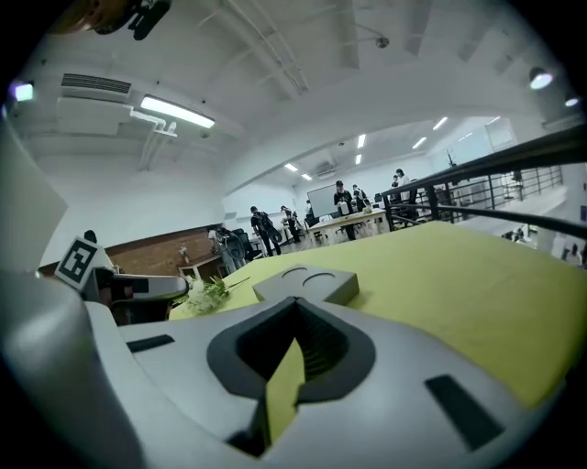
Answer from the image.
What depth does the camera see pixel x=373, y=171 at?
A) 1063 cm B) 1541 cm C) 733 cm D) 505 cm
D
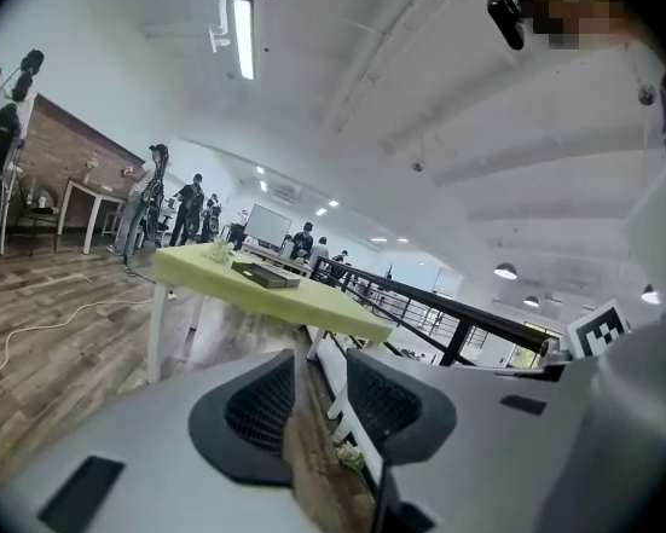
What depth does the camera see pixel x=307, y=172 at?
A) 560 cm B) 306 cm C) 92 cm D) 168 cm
B
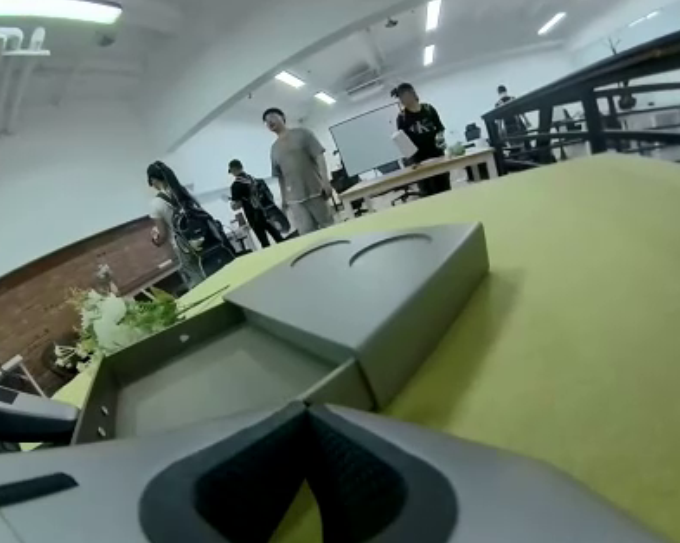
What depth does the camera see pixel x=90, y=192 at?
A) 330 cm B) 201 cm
B
